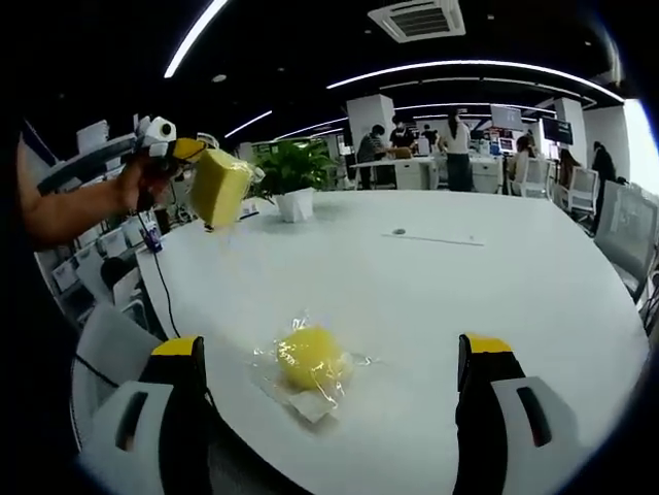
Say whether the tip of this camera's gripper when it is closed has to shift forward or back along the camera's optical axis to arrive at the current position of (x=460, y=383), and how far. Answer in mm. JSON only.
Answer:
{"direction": "back", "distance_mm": 57}

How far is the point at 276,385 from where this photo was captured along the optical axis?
0.23 m

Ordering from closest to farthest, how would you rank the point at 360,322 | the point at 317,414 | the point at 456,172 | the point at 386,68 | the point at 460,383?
the point at 460,383
the point at 317,414
the point at 360,322
the point at 456,172
the point at 386,68

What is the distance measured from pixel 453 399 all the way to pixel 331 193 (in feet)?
4.21

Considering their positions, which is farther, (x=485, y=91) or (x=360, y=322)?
(x=485, y=91)

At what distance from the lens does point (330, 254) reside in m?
0.56

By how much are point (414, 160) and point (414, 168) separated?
0.13 m

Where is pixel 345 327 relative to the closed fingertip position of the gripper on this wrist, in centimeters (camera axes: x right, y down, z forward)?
(1.1, 7.4, 19.0)

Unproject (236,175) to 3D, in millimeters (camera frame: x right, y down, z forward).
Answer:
(-108, -77, 223)

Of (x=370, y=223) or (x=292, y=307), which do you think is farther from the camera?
(x=370, y=223)

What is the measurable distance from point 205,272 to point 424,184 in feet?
10.53

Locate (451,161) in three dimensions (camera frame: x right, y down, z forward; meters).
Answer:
(1.491, -1.018, 2.255)

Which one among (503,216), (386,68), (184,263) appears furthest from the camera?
(386,68)

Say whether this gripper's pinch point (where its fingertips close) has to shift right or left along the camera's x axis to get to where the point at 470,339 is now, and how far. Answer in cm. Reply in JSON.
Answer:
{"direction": "right", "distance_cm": 5.8}

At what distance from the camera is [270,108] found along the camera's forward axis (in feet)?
14.74

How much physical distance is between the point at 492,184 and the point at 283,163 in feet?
9.53

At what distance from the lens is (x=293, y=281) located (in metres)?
0.47

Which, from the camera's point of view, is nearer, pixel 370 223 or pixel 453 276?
pixel 453 276

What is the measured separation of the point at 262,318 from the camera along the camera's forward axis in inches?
14.41

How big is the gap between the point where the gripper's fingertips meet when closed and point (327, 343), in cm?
12.9

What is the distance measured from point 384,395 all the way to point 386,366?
43 mm

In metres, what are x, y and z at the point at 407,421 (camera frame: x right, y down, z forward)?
(0.080, 0.187, 0.161)

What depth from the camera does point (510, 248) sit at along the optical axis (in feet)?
1.31

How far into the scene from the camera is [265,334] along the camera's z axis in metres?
0.33

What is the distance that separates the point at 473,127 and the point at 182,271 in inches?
288.73

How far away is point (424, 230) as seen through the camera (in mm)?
589

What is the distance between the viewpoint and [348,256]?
0.53 meters
